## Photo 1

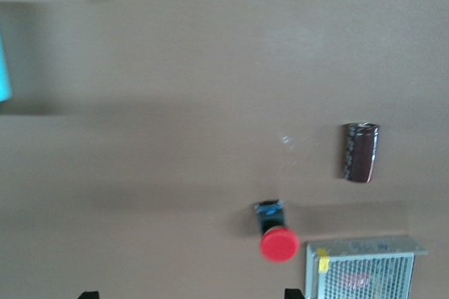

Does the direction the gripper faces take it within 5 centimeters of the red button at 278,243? no
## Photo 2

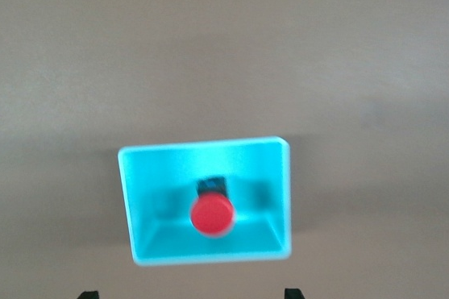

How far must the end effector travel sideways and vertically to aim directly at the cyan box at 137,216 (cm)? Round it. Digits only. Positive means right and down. (-6, -2)
